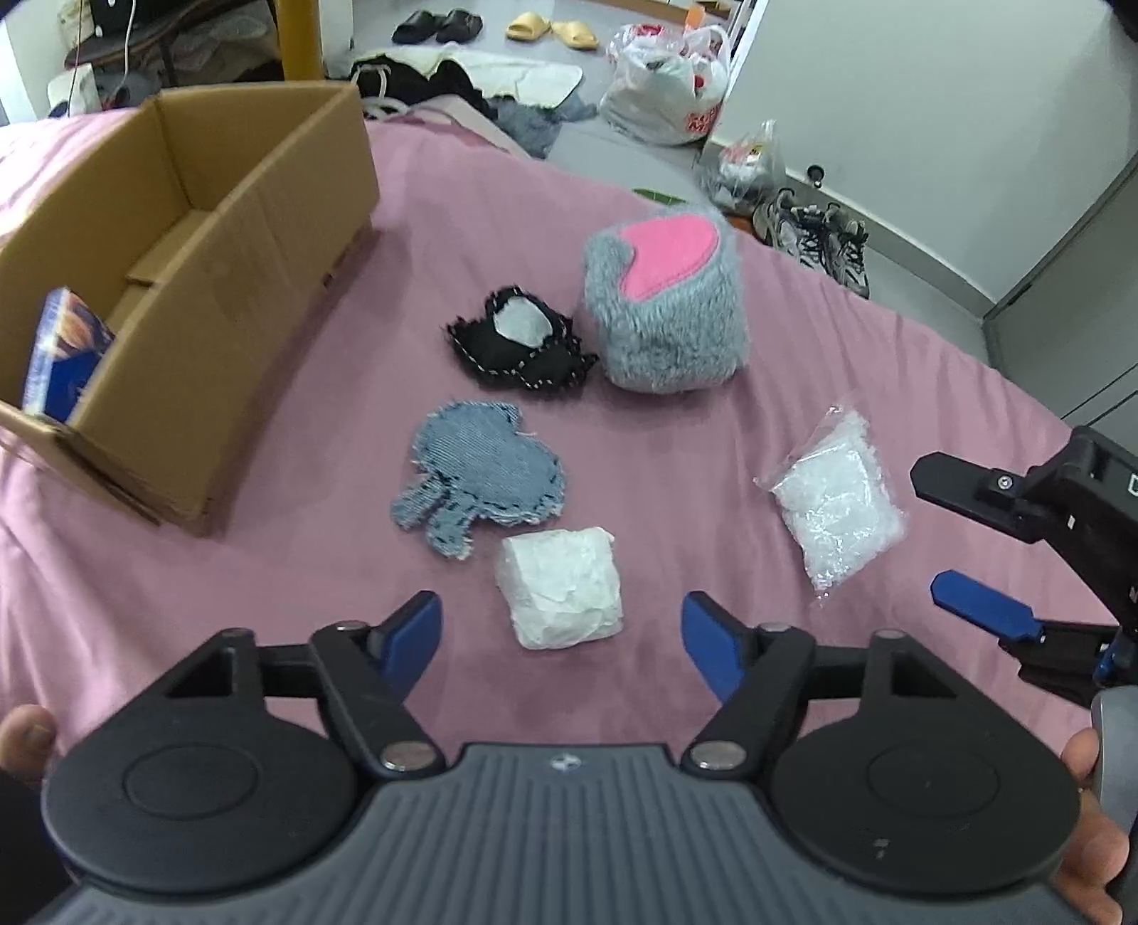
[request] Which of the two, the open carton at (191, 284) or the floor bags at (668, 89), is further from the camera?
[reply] The floor bags.
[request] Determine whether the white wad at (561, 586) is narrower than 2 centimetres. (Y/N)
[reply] N.
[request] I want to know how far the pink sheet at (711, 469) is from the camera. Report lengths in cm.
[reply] 23.2 centimetres.
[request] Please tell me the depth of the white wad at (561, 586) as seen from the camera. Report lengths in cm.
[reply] 17.7 centimetres.
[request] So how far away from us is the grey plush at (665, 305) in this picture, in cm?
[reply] 19.3 centimetres.
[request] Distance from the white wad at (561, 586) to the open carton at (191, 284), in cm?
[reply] 16.3 centimetres.
